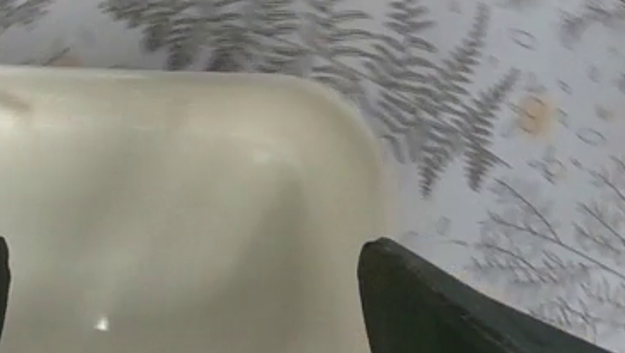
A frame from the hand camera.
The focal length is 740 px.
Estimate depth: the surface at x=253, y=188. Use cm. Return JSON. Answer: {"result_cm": 27.3}
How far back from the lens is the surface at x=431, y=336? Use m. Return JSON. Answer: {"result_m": 0.110}
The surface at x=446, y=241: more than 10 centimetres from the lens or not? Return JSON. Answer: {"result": true}
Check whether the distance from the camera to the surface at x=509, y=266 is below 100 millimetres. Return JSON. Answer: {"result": false}
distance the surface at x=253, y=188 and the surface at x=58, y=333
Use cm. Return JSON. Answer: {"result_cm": 8.8}
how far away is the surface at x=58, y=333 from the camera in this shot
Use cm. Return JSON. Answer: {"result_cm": 25.7}
